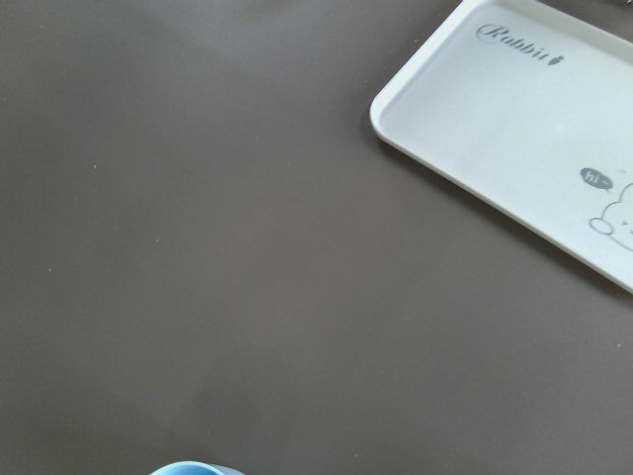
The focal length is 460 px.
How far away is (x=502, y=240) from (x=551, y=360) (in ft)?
0.331

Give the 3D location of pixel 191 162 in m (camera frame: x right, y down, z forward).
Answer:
(-0.122, -0.071, 0.443)

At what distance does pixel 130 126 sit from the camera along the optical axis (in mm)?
466

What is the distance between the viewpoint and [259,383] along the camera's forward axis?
0.359 m

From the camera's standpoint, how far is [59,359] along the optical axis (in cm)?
38.0

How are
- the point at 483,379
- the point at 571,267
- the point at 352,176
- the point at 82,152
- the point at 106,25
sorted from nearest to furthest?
the point at 483,379, the point at 571,267, the point at 352,176, the point at 82,152, the point at 106,25

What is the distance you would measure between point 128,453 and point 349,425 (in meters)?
0.170

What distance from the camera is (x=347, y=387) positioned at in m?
0.352

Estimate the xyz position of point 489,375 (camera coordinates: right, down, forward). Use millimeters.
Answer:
(130, 106, 346)

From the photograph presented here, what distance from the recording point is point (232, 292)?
38.9 cm

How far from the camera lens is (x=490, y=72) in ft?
1.478

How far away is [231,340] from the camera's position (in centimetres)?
37.3

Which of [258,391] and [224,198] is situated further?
[224,198]

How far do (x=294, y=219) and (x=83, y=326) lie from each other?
0.661ft

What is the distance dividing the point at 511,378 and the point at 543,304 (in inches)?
2.57

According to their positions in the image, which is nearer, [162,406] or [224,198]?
[162,406]

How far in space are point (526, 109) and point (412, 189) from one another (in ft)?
0.451

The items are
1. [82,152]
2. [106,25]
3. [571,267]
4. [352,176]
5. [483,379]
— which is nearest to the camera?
[483,379]

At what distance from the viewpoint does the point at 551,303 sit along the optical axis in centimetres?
36.2

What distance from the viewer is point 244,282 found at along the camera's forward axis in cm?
39.2

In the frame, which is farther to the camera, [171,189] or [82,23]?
[82,23]

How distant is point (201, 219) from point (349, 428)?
220 mm

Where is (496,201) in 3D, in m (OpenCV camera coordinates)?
(0.152, -0.030, 0.389)
